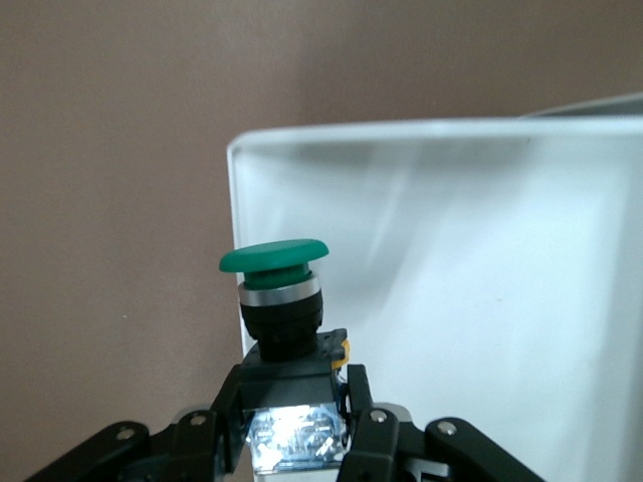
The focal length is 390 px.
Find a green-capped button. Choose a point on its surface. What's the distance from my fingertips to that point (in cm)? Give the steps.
Where the fingertips would meet: at (298, 384), depth ≈ 16.4 cm
Green-capped button: at (271, 265), depth ≈ 13.0 cm
Forward = object depth - fingertip depth = 13.0 - 16.4 = -3.4 cm
Right of the fingertips ≈ -0.7 cm
Down from the fingertips ≈ -5.2 cm
Total distance = sqrt(forward^2 + right^2 + down^2) = sqrt((-3.4)^2 + (-0.7)^2 + (-5.2)^2) = 6.3 cm
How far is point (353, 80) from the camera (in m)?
0.245
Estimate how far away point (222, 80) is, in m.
0.236
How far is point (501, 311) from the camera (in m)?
0.249
